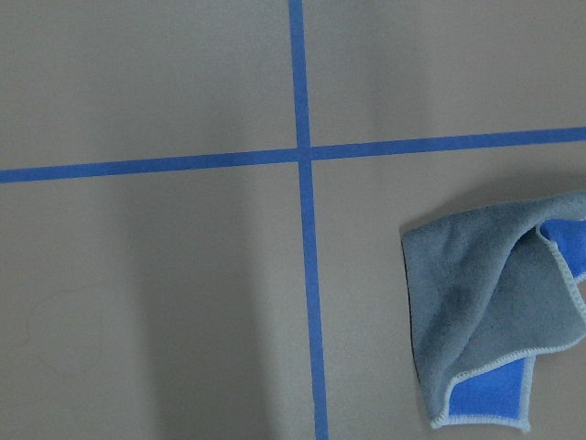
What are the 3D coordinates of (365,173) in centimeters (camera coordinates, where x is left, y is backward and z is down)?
(-5.5, -32.0, -3.4)

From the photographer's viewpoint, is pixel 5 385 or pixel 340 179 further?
pixel 5 385

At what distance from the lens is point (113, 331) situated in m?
0.34

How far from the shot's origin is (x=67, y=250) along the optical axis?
0.33 meters

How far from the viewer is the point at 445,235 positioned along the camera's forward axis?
12.30 inches

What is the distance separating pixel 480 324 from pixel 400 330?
59 mm

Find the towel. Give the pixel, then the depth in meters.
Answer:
(494, 340), 0.311 meters

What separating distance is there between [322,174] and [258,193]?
0.05 meters

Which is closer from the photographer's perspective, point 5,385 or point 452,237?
point 452,237

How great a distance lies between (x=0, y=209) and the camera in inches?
13.03

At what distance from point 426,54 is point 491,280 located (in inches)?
6.66

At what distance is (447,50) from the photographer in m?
0.31

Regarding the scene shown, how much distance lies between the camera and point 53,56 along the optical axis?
1.051 ft

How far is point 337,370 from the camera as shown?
1.096 ft

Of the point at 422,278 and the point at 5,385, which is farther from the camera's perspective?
the point at 5,385

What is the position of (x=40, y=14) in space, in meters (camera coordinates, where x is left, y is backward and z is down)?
(0.191, -0.318, -0.155)

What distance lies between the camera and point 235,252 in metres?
0.33

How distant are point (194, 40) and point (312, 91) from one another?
0.10 m
